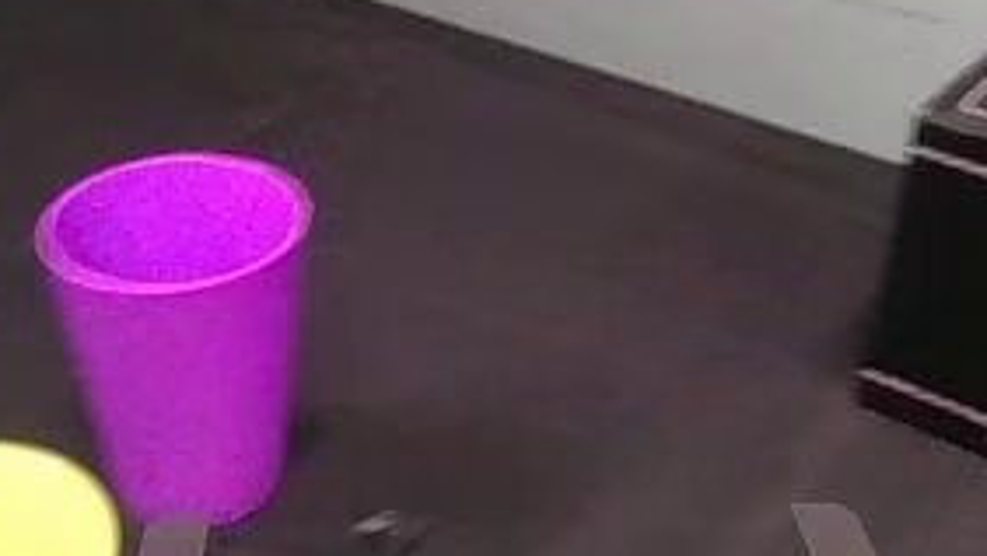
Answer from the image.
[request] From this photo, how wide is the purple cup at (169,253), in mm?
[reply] Around 56 millimetres, I'd say.
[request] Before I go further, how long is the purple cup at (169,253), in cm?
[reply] About 9.4 centimetres.
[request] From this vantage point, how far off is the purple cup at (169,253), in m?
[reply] Roughly 0.370 metres from the viewpoint.
